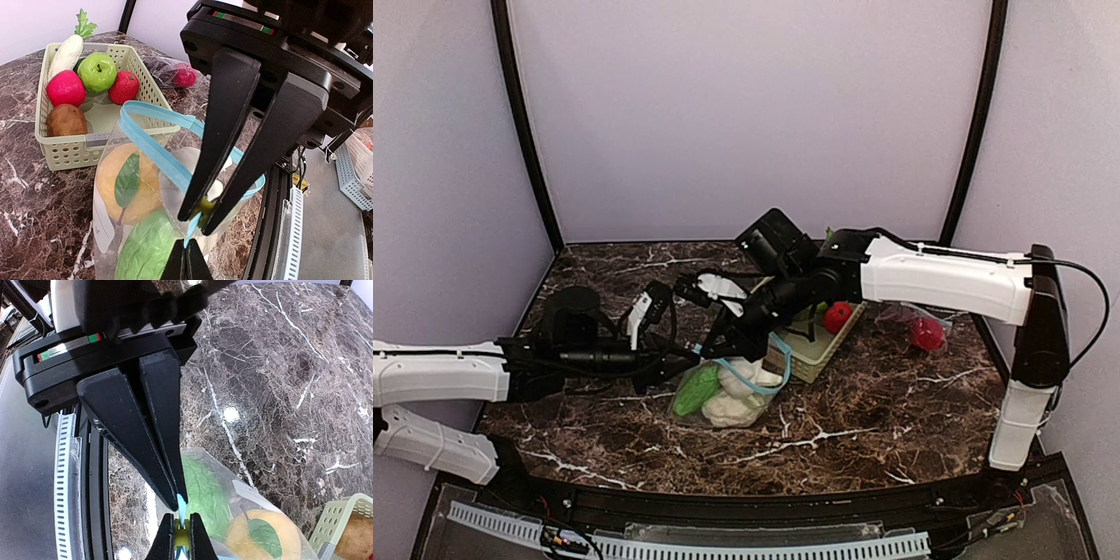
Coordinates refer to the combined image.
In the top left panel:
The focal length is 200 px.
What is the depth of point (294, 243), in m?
0.326
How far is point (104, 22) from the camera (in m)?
0.667
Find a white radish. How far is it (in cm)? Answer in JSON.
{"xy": [64, 52], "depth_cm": 32.7}
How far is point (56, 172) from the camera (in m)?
0.258
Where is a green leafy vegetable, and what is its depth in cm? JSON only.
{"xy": [146, 253], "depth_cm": 12.3}
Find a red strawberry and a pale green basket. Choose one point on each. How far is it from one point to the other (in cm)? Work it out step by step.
Red strawberry: at (124, 86), depth ≈ 37.1 cm
Pale green basket: at (88, 145), depth ≈ 22.7 cm
Difference across the image ≈ 11.2 cm
Depth difference = 37.1 − 22.7 = 14.4 cm
Distance = √(difference across the image² + depth difference²) = √(11.2² + 14.4²) = 18.2 cm
